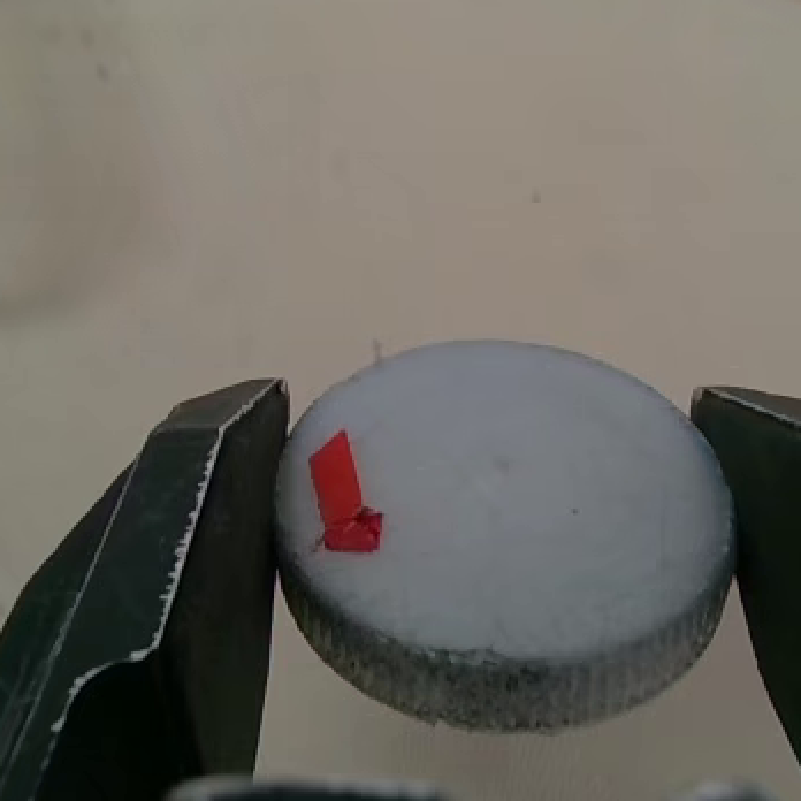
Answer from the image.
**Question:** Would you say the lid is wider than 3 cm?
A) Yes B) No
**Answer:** A

